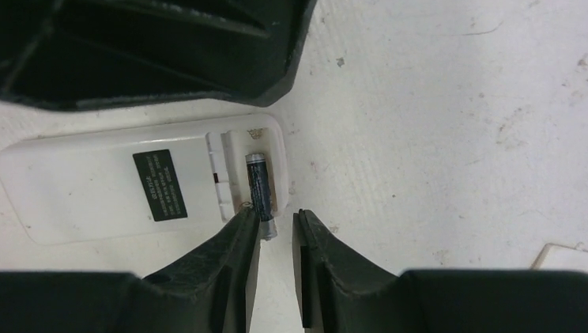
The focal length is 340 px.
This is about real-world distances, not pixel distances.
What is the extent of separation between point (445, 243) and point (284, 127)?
127mm

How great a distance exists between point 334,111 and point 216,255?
0.106 metres

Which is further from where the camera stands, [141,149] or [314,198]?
[314,198]

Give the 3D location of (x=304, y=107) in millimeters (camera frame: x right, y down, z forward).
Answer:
(5, -29, 171)

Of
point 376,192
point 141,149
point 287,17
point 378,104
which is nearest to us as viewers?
point 287,17

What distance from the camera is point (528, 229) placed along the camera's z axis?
21.7cm

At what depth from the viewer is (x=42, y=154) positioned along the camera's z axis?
0.149m

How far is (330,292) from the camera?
0.066m

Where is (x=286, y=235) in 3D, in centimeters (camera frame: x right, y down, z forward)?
(-0.5, 4.0, 20.1)

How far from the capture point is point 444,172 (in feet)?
0.637

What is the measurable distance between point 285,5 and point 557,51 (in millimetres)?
166

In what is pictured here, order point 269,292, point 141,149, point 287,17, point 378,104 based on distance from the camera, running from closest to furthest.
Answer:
point 287,17, point 141,149, point 378,104, point 269,292

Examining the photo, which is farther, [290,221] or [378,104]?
[290,221]

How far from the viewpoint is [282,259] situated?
20.7 cm

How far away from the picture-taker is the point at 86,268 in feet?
0.644

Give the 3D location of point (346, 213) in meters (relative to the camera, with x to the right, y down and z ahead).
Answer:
(0.030, 0.027, 0.199)

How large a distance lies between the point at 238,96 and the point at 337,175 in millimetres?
103

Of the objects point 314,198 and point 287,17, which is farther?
point 314,198

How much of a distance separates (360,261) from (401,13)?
0.398 ft

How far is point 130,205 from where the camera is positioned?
16.3cm

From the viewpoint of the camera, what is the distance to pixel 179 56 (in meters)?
0.072

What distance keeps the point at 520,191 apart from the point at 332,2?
0.507 ft

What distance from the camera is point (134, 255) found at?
0.643 ft
